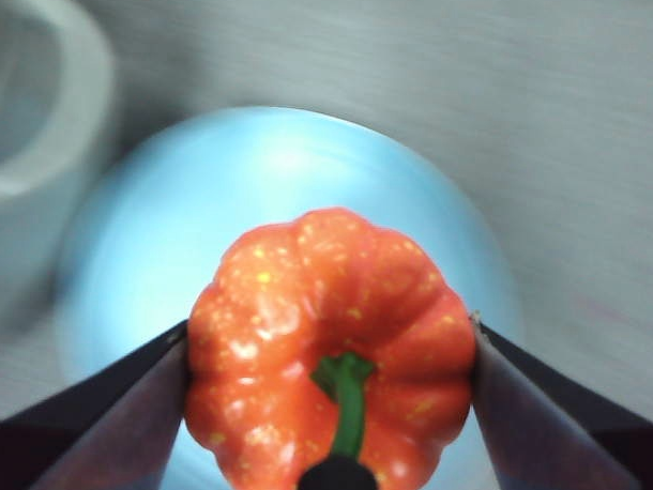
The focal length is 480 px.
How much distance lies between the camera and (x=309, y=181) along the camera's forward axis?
0.859 feet

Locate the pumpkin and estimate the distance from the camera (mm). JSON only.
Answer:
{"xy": [332, 348], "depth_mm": 110}

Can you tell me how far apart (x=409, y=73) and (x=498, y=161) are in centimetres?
7.4

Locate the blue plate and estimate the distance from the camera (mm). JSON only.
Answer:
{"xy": [278, 186], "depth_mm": 260}

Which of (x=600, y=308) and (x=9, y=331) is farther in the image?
(x=600, y=308)

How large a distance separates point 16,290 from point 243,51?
0.562 feet

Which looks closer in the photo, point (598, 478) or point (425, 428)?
point (598, 478)

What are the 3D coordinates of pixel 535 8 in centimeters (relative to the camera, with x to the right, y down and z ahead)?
(13.5, -15.3, 31.0)

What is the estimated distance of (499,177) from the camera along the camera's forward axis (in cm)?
28.1

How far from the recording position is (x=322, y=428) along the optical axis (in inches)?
4.23

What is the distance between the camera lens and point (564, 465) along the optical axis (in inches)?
3.37

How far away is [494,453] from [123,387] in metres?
0.082

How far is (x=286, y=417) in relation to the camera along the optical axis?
0.106 meters

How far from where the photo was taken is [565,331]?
26.5 centimetres

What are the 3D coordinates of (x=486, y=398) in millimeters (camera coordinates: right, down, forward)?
(38, 36, 114)

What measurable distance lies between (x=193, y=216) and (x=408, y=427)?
17.3 centimetres

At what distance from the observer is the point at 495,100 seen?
0.291 metres

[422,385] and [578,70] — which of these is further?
[578,70]

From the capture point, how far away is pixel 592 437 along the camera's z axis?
7.8 cm
